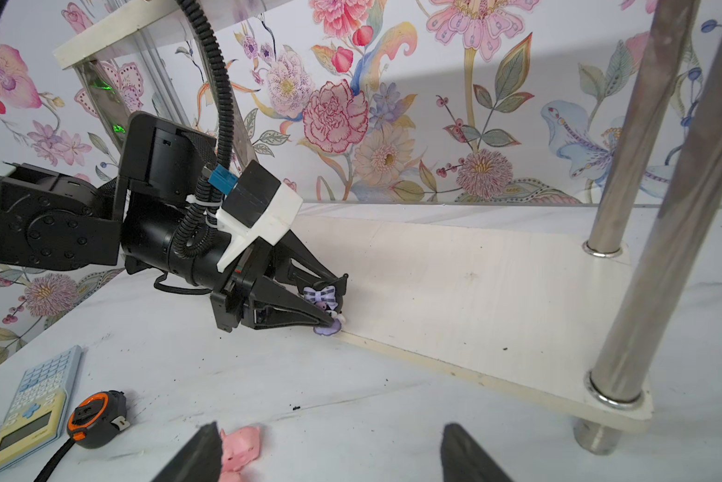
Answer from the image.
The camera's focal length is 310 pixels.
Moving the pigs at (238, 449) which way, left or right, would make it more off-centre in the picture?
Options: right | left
left
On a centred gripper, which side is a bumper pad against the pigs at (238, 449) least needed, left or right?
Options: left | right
right
